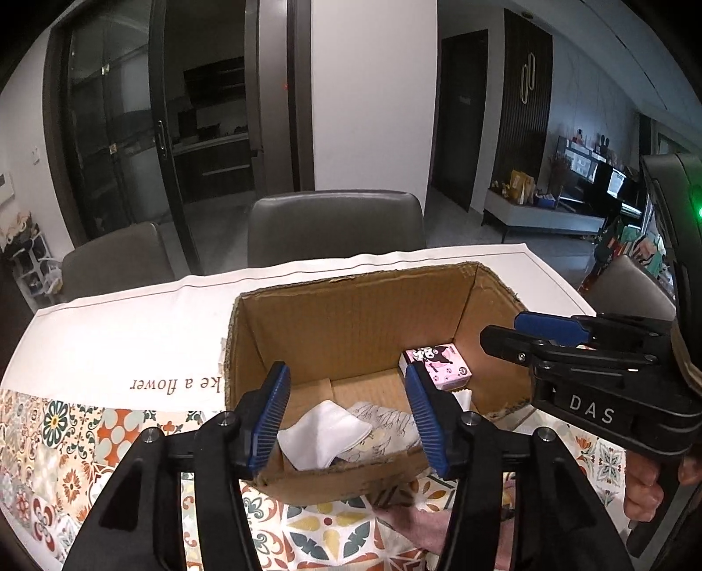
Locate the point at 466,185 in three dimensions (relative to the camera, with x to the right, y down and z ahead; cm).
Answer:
(127.8, -122.7, 253.5)

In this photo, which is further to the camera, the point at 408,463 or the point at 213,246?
the point at 213,246

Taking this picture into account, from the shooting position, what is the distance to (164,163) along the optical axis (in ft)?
3.258

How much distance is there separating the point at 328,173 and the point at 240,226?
1.364 m

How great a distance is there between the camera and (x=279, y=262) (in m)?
0.536

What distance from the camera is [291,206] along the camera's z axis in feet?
1.675

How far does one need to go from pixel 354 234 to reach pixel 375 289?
33.0 centimetres

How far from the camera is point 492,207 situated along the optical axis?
6.992 feet

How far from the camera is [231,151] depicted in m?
2.507

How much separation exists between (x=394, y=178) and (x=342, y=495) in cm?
132.1

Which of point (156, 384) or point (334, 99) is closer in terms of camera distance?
point (156, 384)

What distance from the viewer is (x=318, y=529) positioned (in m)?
0.182

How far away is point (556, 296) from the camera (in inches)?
17.20

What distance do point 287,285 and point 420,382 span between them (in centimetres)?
14.6

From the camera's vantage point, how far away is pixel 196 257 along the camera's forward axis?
4.617 feet

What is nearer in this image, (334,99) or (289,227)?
(289,227)

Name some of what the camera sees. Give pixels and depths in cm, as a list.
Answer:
- cardboard box (351, 307): 23.8 cm

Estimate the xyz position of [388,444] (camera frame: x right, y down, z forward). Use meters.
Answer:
(0.035, 0.127, 0.209)
